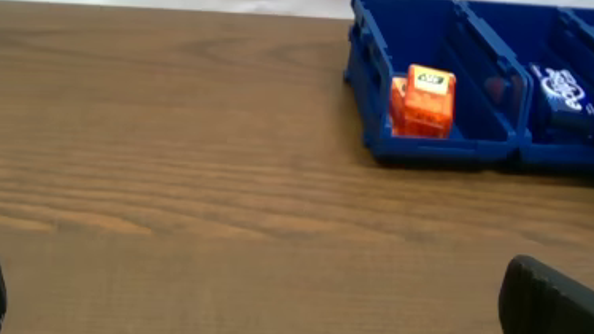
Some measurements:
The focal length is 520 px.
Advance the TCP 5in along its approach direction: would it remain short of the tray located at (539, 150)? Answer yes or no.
yes
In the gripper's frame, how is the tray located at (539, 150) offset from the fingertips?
20.3cm to the right / 13.1cm down / 26.2cm forward
